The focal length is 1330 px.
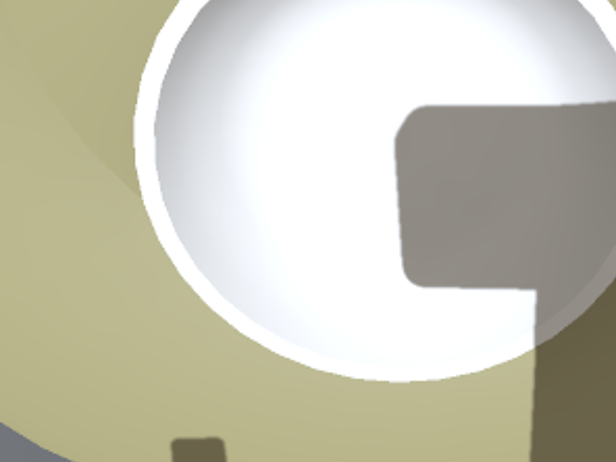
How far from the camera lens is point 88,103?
0.740ft

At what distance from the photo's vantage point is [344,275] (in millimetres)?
227

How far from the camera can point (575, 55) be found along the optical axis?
20.2 cm

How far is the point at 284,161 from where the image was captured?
0.22 metres

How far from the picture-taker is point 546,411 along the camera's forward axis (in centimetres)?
23.7

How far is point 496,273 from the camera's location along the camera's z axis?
0.22 m

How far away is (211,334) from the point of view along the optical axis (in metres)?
0.24

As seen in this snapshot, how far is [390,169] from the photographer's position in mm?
219
